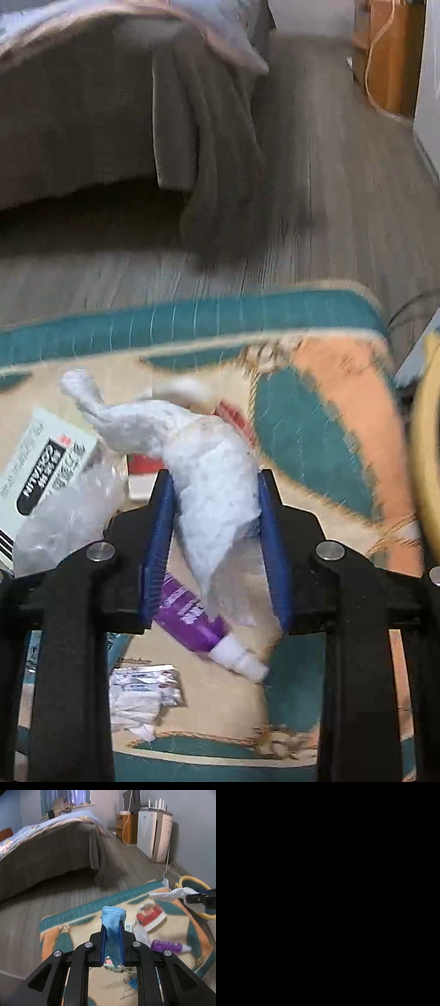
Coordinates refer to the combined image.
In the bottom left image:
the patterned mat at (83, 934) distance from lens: 284 millimeters
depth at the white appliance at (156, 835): 784 millimeters
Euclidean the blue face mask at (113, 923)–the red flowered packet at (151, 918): 219 millimeters
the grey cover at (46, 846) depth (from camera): 553 millimeters
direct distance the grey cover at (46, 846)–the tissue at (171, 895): 757 millimeters
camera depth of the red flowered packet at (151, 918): 282 millimeters
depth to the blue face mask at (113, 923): 105 millimeters
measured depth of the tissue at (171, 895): 183 millimeters
